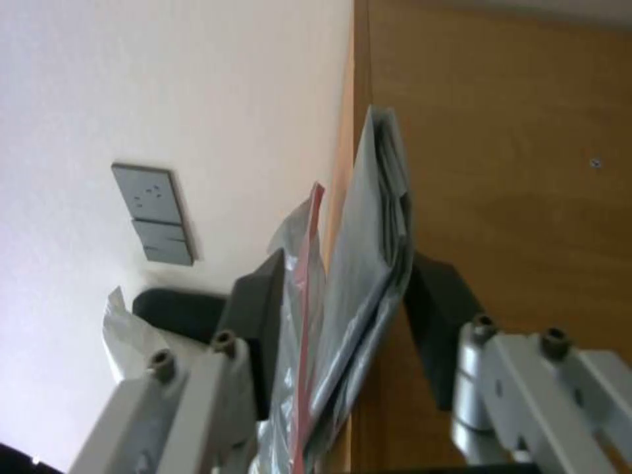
Given the surface at x=237, y=102 and the surface at x=84, y=187, return the one farther from the camera.
The surface at x=84, y=187 is further.

how far between the surface at x=237, y=102 and the surface at x=489, y=286
I need it in millimeters. No need to be exact.
They're about 331 mm apart.

Is it the case that the surface at x=532, y=24 lies farther from the camera than the surface at x=116, y=115?
No.

Pick the nearer of the surface at x=489, y=286 and the surface at x=213, y=248.
Going with the surface at x=489, y=286.

distance from camera to the surface at x=216, y=199, in millimeters? No need to be exact.
That's 494 mm.

The surface at x=532, y=24 is how far from the surface at x=84, y=187, in millimeters? No need to be exact.
I'd say 607 mm.

